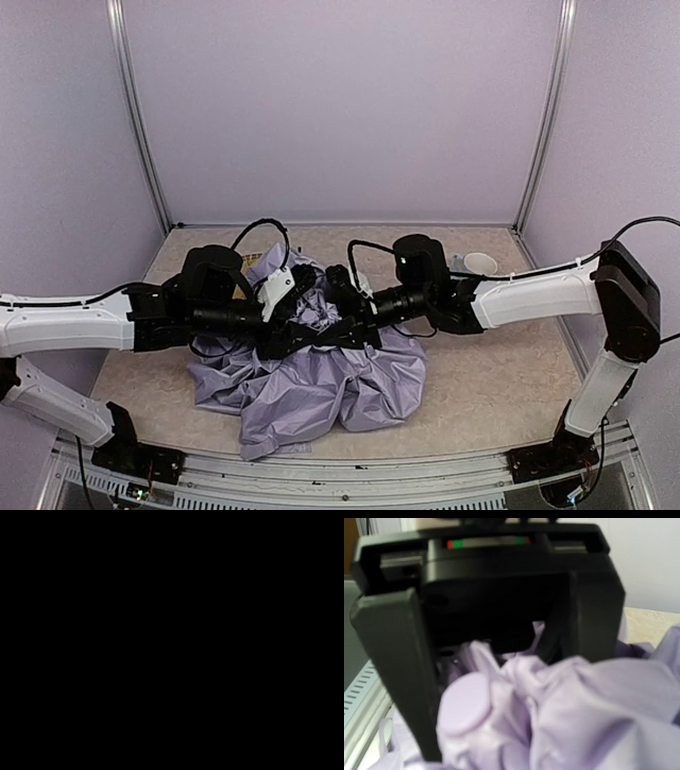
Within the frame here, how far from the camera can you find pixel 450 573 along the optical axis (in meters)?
0.083

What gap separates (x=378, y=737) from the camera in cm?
31.3

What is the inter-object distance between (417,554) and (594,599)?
0.211 ft

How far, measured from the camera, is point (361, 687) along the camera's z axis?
37.7 cm

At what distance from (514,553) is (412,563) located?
1.40 inches

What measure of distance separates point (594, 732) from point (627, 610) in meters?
0.576

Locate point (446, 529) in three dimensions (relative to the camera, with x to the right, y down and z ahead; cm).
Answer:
(-2.3, -4.3, 9.3)

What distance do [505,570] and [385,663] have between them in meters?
0.048

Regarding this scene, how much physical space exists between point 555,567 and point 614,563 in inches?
22.87

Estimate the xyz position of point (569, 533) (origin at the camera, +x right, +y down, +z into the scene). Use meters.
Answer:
(0.023, -0.043, 0.099)

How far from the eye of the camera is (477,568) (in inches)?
3.34

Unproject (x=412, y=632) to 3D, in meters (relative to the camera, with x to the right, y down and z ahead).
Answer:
(-0.029, -0.004, 0.078)

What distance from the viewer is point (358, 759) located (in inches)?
11.23

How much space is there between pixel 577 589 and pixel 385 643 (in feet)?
0.213

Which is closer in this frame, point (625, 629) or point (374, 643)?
point (374, 643)

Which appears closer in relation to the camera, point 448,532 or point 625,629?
point 448,532

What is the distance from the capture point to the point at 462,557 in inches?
3.38

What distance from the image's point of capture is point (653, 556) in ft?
1.826

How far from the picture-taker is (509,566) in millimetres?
87

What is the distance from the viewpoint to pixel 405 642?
78mm
